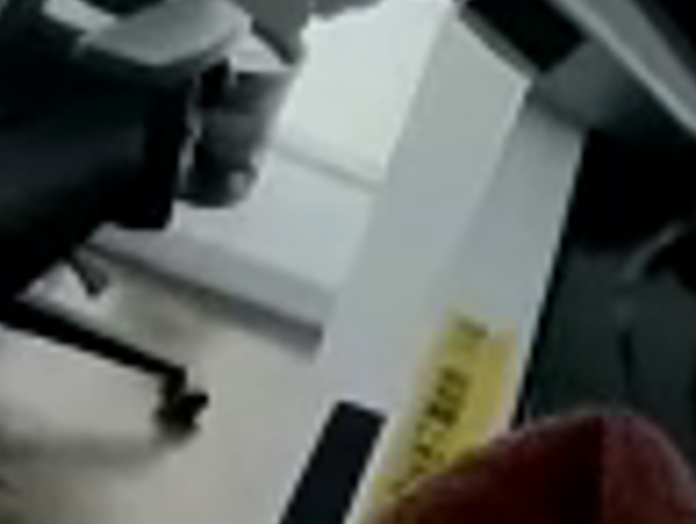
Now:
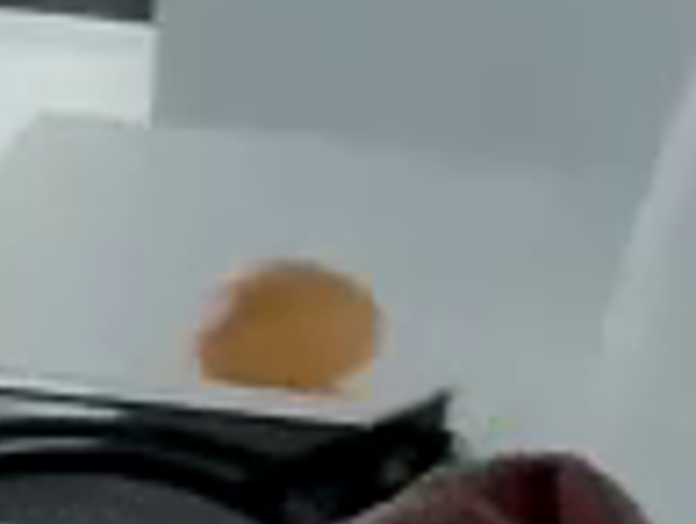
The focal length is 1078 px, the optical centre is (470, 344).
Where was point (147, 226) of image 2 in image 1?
hidden
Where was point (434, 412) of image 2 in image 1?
out of view
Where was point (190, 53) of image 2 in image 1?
out of view
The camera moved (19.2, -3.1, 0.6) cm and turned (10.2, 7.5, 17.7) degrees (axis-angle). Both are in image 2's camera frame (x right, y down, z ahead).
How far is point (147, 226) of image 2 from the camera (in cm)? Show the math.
Same point in image 1: hidden, so can't triangulate
Estimated depth: about 68.8 cm
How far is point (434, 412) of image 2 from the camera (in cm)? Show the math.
Same point in image 1: out of view, so can't triangulate
Estimated depth: about 33.1 cm
